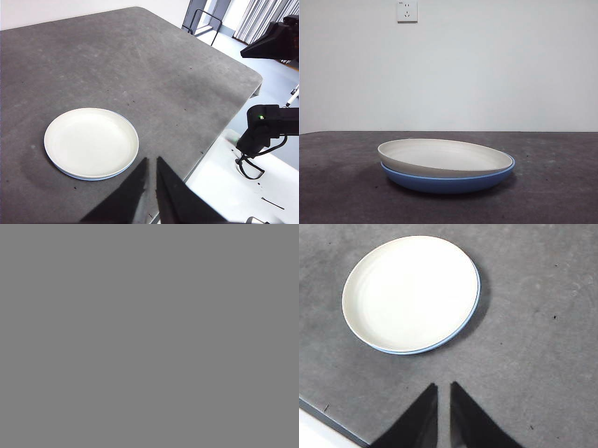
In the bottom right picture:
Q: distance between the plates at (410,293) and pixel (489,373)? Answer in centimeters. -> 17.5cm.
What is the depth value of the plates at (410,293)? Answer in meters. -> 0.482m.
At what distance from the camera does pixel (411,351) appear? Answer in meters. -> 0.420m.
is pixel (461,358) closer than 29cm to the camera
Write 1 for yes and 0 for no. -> 0
